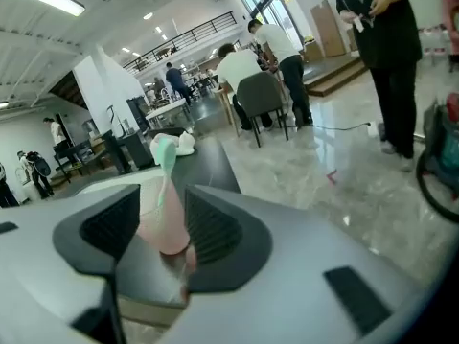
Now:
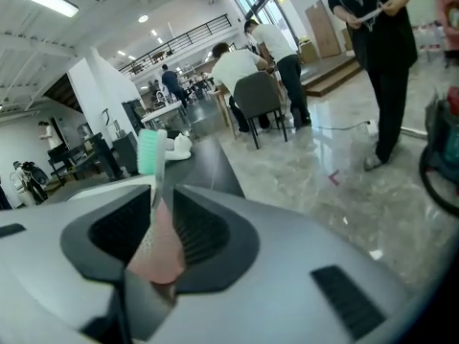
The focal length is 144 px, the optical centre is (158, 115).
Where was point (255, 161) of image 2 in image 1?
[256, 158]
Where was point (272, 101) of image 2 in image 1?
[275, 100]
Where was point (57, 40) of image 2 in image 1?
[62, 38]
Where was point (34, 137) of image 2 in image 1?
[40, 133]
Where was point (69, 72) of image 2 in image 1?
[74, 69]
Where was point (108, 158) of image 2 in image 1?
[118, 153]
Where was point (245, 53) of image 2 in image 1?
[249, 52]
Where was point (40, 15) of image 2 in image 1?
[46, 14]
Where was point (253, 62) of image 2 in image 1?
[256, 62]
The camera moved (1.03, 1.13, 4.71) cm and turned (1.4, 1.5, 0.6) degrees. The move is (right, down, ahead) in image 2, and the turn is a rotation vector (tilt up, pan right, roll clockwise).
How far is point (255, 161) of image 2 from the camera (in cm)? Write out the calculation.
In image 1: (256, 158)
Lens distortion: too large to triangulate
Depth ≈ 123.8 cm
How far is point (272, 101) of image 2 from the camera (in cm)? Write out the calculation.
In image 1: (275, 100)
Lens distortion: too large to triangulate
Depth ≈ 111.4 cm
